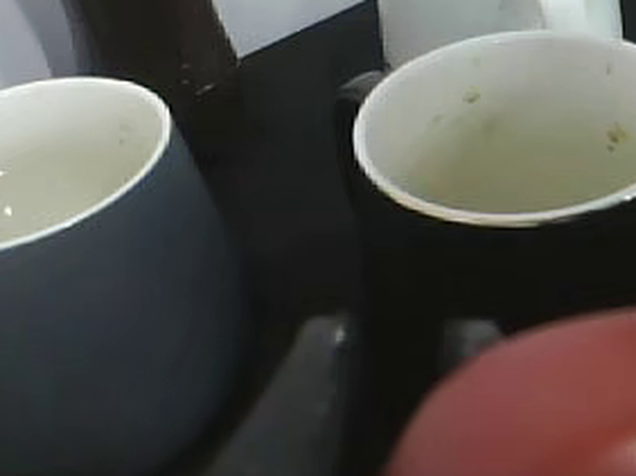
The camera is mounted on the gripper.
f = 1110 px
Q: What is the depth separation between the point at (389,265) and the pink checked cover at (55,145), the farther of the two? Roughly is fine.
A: Not visible
Q: What's the camera's distance to the black cup at (531,152)? Roughly is fine.
A: Roughly 29 centimeters
Q: Compute the depth of the point at (68,98) in camera coordinates. Roughly is fine.
A: Roughly 31 centimeters
